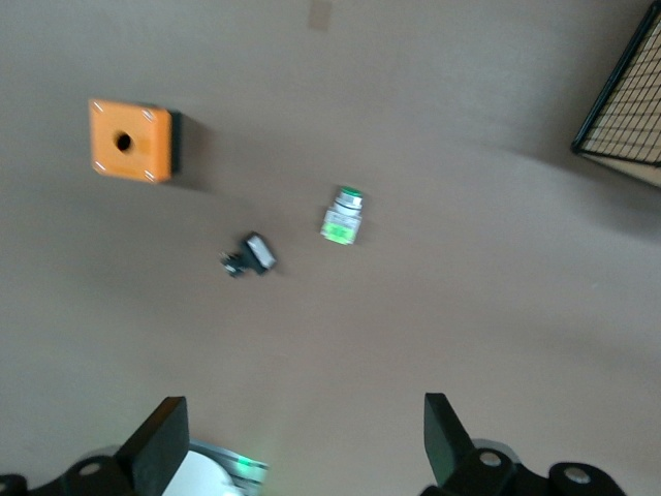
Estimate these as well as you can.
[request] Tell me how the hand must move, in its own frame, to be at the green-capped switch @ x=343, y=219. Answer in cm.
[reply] Right by 2.1 centimeters; up by 7.4 centimeters; forward by 31.7 centimeters.
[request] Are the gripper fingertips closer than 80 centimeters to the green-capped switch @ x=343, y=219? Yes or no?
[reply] Yes.
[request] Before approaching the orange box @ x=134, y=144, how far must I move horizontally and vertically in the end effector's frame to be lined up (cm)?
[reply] Left by 20.5 centimeters; up by 15.5 centimeters.
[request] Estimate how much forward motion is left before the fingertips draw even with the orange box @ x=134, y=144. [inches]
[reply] 11.0 inches.
